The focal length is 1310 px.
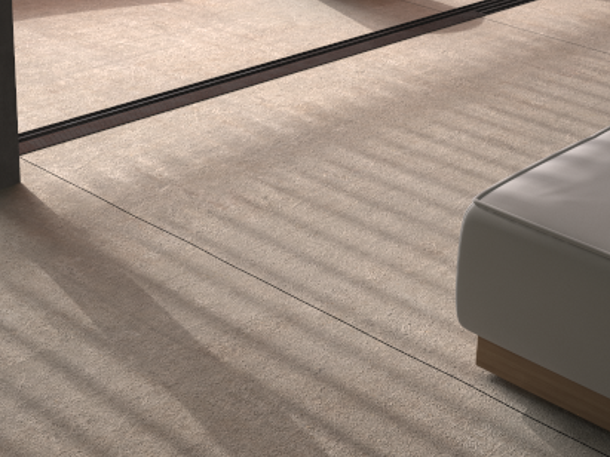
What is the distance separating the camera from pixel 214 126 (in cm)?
372

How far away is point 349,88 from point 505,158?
0.67 m

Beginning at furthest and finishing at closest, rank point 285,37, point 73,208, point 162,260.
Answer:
point 285,37 → point 73,208 → point 162,260

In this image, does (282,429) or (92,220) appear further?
(92,220)

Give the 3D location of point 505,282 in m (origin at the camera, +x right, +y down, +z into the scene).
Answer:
(0.37, 0.10, 2.40)

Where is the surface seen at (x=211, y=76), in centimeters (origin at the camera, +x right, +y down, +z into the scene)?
(-30, -48, 416)

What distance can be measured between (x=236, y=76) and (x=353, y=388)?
1781mm

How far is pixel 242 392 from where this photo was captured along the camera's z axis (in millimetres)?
2508

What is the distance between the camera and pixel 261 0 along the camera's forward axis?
4.96 metres

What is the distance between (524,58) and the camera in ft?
14.3

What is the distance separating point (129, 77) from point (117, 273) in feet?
4.42

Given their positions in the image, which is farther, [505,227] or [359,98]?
[359,98]

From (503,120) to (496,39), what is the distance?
2.64ft

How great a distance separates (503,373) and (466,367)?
9 cm

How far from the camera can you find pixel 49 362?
2.59 meters

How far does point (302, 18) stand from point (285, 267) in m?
2.00

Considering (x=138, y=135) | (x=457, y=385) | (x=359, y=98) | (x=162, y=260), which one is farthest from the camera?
(x=359, y=98)

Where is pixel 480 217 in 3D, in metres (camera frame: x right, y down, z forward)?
(0.32, -0.02, 2.41)

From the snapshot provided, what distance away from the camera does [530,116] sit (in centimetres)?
387

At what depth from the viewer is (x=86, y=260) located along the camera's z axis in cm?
297

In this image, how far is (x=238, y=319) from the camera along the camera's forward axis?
275 centimetres

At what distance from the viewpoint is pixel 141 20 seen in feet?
15.4

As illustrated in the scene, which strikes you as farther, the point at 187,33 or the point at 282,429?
the point at 187,33
